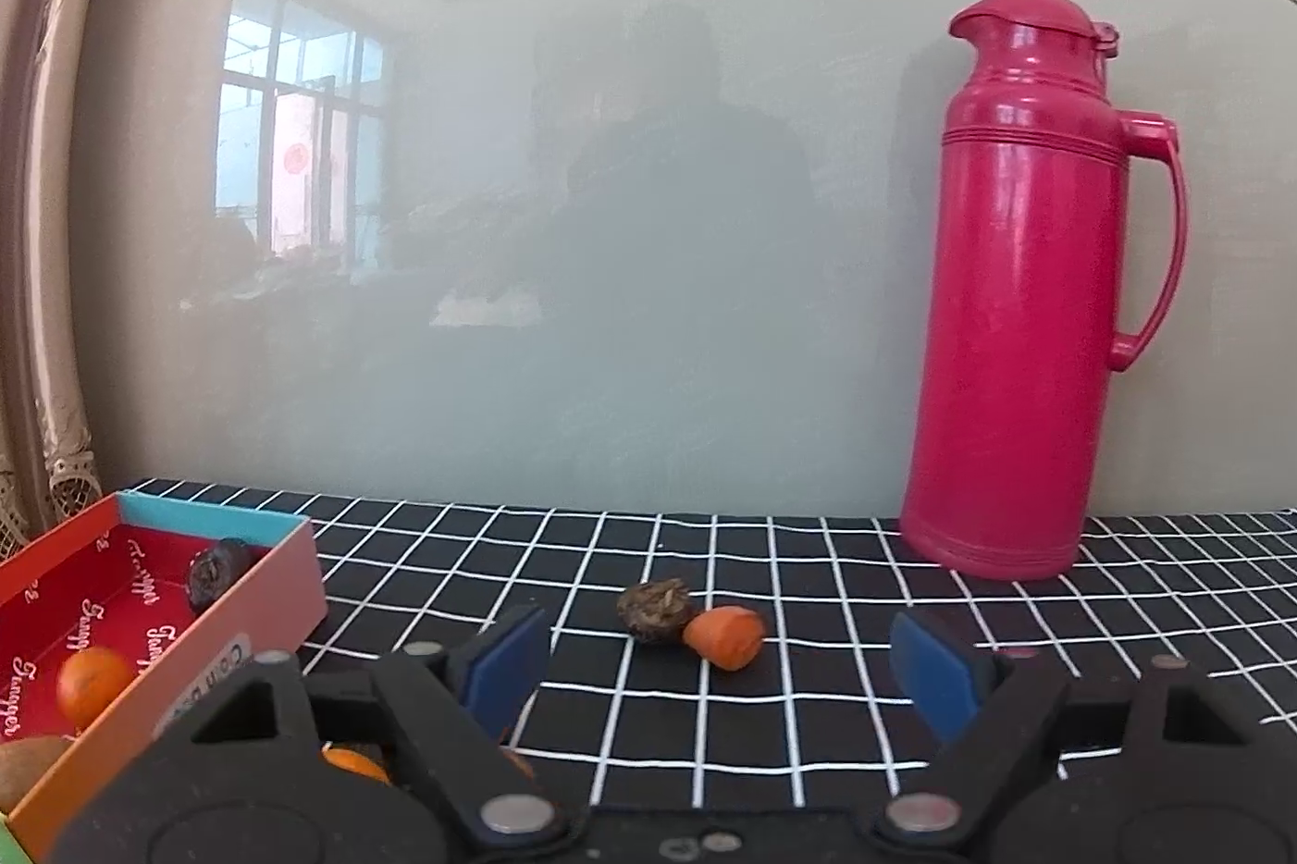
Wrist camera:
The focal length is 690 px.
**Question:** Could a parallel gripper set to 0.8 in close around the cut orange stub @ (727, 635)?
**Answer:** nope

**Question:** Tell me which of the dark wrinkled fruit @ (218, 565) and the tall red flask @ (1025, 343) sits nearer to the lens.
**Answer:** That would be the dark wrinkled fruit.

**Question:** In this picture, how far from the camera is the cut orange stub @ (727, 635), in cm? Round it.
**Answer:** Looks like 32 cm.

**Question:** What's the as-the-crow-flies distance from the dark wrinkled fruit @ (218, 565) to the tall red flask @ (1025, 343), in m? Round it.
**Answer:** Looks like 0.49 m.

